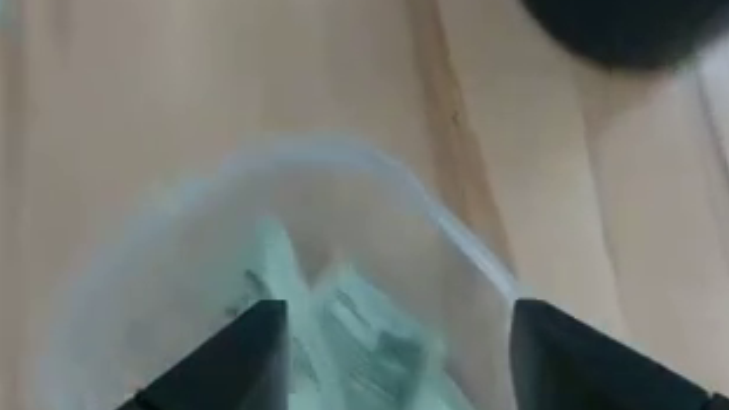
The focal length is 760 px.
Quick one: depth of the spot at (432, 268)? Tell me briefly.
0.222 meters or so.

Distance from camera to the spot at (648, 228) minus distance to the spot at (144, 378): what is it? Tell me briefly.
0.059 meters, approximately.

Say whether the spot at (329, 193) sits closer to the lens than the spot at (237, 387) does. Yes or no?
No

Can you tell how far the spot at (622, 373) is from the camera? Tell me briefly.
Somewhere near 0.081 meters.

Work out how far the spot at (409, 29) is from the camera's viewpoint. Tell me briefly.
It's 0.245 meters away.

